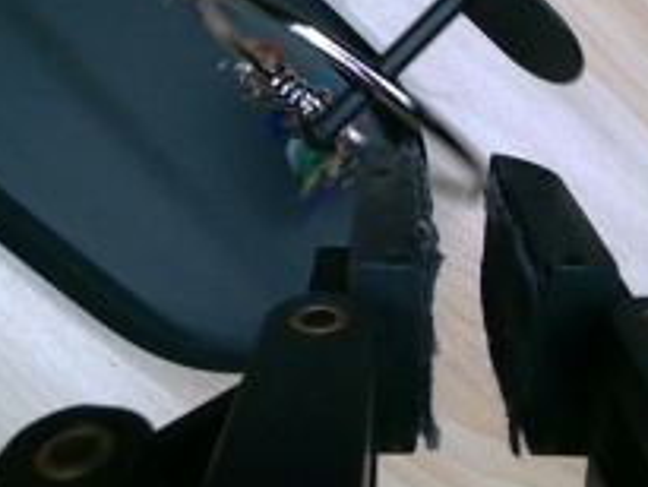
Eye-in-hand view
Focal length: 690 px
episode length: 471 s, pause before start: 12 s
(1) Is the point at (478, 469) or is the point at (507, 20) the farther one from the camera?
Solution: It would be the point at (478, 469).
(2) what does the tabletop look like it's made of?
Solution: light wood
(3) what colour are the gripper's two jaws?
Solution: black
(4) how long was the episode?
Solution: 471 s
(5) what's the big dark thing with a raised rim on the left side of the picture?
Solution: a tray
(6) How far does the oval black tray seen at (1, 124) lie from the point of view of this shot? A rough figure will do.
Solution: 300 mm or so.
